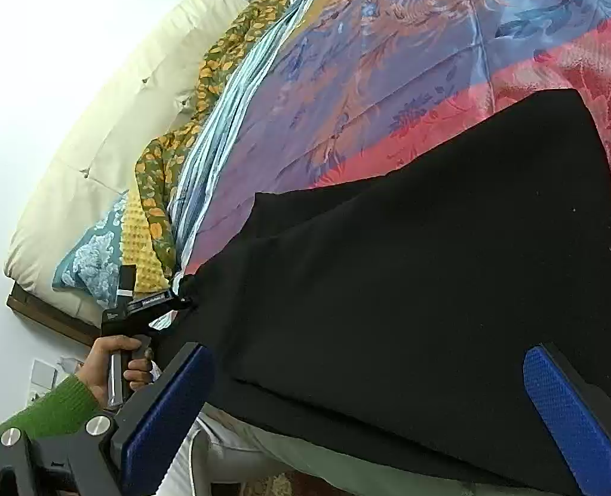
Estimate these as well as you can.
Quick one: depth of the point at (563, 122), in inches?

Roughly 5.4 inches from the viewpoint.

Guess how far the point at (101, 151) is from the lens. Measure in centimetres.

115.7 centimetres from the camera.

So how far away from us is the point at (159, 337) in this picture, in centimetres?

Close to 51.8 centimetres.

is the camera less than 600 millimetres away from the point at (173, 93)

no

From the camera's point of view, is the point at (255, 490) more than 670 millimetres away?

yes

